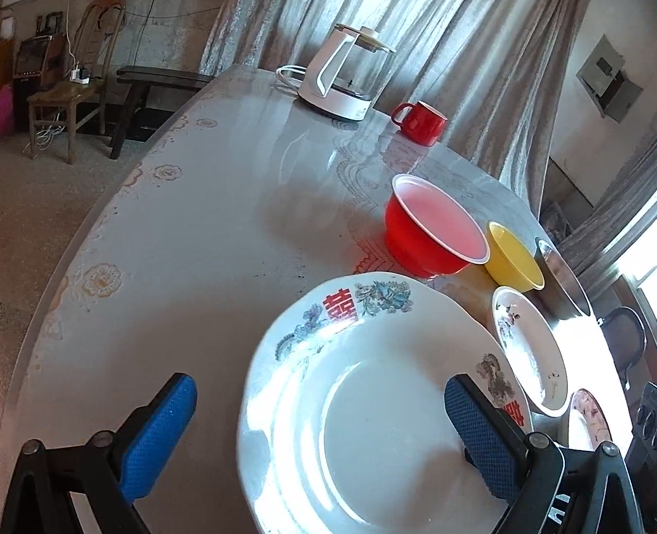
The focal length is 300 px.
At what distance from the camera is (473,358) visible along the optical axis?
7.53 inches

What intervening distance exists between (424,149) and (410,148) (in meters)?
0.07

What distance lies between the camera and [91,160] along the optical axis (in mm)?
1248

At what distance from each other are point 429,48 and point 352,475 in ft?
6.37

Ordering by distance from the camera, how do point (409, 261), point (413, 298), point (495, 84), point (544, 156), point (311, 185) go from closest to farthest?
point (413, 298)
point (409, 261)
point (311, 185)
point (495, 84)
point (544, 156)

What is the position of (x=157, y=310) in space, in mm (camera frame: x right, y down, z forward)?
(-98, 24, 150)

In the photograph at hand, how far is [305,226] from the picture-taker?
0.26 m

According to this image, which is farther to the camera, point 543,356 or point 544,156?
point 544,156

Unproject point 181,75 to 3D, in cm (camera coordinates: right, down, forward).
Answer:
(-83.5, -113.0, 131.7)

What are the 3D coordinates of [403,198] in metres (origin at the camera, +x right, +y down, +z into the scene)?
(0.077, -0.072, 0.298)

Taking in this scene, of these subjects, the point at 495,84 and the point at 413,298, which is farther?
the point at 495,84

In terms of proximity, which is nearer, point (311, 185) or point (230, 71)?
point (311, 185)

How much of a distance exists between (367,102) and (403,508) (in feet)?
1.91

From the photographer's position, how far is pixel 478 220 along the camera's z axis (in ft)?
1.57

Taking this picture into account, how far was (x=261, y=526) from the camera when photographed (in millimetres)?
73

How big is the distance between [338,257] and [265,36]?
67.27 inches

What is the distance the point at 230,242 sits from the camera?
8.16 inches

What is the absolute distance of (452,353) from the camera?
19.3 cm

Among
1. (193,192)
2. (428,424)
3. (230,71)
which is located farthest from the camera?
(230,71)

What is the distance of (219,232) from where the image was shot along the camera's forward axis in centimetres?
20.9

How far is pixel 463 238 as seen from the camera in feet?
0.95

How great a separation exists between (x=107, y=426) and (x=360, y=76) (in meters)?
0.58

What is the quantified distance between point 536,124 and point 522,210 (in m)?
1.36
